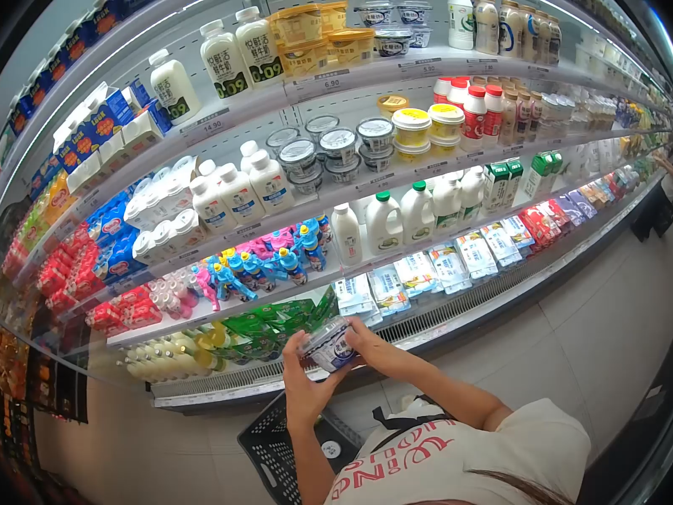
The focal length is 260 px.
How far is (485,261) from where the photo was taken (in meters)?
0.964

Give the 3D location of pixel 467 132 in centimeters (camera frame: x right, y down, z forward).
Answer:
(34.8, -32.3, 57.4)

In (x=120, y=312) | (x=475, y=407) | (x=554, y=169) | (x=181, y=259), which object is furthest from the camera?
(x=120, y=312)

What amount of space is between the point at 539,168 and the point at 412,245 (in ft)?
2.166

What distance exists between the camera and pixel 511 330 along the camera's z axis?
1.347 m

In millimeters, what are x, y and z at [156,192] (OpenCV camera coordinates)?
(-441, -148, 509)

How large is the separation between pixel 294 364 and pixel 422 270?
2.467ft

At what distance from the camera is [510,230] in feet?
3.382

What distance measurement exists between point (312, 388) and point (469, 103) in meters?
0.718

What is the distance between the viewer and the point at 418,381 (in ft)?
1.153

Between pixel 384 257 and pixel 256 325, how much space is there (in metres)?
0.622

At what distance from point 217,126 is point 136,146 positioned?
17.6 cm

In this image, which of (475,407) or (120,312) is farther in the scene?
(120,312)

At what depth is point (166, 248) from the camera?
555 mm

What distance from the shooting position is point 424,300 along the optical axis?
1.055 meters

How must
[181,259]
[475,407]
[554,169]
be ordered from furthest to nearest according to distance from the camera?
1. [554,169]
2. [181,259]
3. [475,407]

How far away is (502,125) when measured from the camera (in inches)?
22.53

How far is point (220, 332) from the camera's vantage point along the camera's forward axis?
1.042 meters

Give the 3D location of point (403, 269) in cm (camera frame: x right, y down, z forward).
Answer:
(27.3, 6.7, 102.5)

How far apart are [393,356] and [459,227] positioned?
68.7cm

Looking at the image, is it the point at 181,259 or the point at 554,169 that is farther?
the point at 554,169

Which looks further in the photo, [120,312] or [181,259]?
[120,312]

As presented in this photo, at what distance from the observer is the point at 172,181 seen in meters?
0.518
